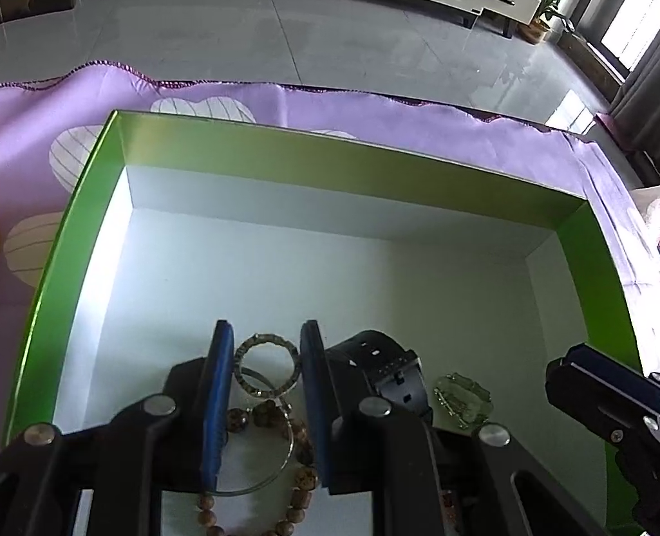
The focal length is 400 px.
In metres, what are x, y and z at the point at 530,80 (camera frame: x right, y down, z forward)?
(1.031, -0.876, 1.611)

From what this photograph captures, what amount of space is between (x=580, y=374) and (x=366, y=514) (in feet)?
0.371

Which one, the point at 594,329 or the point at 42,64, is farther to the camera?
the point at 42,64

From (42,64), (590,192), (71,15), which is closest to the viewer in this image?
(590,192)

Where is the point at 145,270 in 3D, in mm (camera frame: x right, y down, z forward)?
(-94, 2, 188)

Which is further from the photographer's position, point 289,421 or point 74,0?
point 74,0

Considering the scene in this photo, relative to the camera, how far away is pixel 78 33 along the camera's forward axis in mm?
915

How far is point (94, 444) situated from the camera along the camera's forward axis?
0.069 metres

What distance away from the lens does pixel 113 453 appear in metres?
0.061

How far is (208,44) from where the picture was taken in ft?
3.363

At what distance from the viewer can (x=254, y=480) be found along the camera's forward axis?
0.157 m

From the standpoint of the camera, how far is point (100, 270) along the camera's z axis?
15.7cm

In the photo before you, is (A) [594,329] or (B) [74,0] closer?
(A) [594,329]

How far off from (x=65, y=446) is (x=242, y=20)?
1.412m

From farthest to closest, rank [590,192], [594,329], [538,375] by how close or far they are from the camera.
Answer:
[590,192]
[538,375]
[594,329]

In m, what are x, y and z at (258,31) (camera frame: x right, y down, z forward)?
(-0.213, -0.778, 1.124)

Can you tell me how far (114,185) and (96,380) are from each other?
0.306ft

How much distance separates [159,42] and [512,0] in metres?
1.719

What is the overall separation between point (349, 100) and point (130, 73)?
17.9cm

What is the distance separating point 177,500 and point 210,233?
0.460ft

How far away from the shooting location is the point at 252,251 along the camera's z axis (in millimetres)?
212

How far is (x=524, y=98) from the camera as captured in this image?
146.3 cm

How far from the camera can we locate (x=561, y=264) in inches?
9.29
